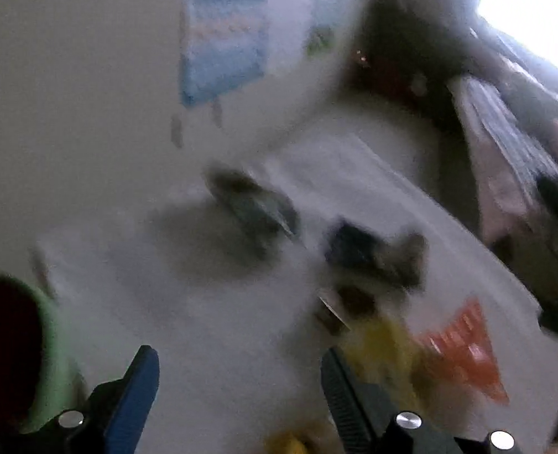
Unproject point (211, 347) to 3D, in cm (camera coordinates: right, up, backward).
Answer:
(-5.7, -10.3, -27.5)

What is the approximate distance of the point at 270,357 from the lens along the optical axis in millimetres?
279

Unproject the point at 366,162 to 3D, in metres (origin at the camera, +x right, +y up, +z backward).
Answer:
(0.150, 0.112, -0.563)

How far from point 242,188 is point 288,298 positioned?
5.48 inches

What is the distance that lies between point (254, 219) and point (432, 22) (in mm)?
2473

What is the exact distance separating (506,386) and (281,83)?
1.180 m

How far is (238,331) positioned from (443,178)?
1.429 metres

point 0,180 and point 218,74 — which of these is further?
point 218,74

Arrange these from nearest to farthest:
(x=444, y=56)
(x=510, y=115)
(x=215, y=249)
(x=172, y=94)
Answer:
(x=215, y=249) → (x=172, y=94) → (x=510, y=115) → (x=444, y=56)

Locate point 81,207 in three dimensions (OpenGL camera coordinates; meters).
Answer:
(-0.364, 0.045, -0.558)

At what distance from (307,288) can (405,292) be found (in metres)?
0.118

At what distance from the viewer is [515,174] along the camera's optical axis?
2.126 feet

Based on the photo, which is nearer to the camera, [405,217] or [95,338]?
[95,338]

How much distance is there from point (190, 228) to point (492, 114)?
4.169 feet

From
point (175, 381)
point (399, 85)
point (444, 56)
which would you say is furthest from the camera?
point (399, 85)

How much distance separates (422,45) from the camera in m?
2.104

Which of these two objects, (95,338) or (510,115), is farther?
(510,115)

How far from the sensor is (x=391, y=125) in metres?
1.952

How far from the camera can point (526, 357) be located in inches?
12.80

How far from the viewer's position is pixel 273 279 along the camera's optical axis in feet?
1.129

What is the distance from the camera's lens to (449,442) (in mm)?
67

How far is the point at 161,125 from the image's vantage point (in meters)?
0.690

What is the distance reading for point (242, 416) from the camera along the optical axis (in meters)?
0.234
